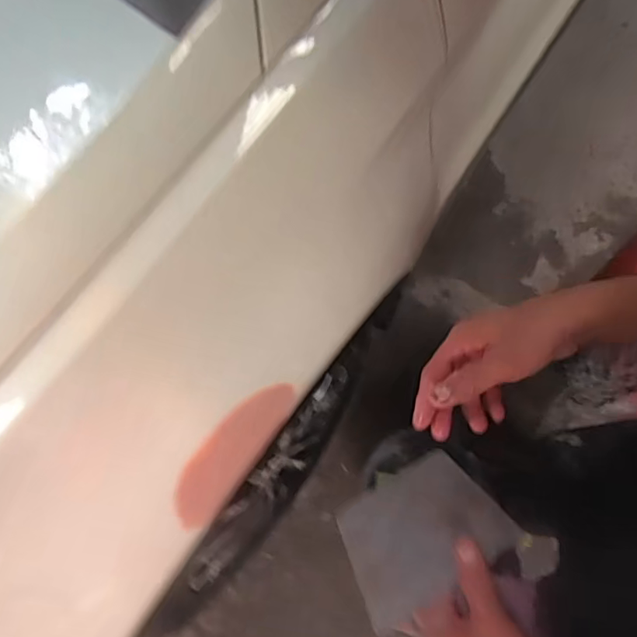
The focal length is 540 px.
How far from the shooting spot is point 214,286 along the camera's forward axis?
0.66 meters

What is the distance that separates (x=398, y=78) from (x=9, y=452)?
2.041ft

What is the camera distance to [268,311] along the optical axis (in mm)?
679

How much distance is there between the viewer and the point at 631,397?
1.10 meters

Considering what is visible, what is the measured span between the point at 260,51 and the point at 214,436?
36.7cm

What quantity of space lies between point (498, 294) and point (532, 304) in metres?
1.09

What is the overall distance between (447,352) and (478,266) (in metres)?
1.11

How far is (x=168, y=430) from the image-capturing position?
27.74 inches

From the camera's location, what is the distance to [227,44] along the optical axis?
45.6 cm

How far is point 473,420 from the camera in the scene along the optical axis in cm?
49.5

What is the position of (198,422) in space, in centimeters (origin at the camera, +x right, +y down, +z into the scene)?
(-15.9, 13.9, 71.8)

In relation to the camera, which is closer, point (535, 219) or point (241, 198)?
point (241, 198)

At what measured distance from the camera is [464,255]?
152.6 cm

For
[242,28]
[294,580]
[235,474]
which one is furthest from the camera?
[294,580]

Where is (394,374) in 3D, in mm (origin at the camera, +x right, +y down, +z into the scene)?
(190, 140, 1356)

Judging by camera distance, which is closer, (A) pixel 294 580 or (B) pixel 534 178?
(A) pixel 294 580

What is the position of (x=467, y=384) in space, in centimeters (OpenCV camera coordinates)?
(12.3, 5.4, 44.4)

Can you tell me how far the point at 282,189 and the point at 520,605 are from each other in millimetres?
458

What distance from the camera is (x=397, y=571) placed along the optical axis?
1.431 ft

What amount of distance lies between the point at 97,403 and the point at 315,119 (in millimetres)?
408

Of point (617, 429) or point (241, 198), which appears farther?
point (617, 429)

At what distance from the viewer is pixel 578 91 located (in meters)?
1.55

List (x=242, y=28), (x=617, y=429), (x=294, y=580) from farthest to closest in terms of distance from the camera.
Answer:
(x=294, y=580)
(x=617, y=429)
(x=242, y=28)
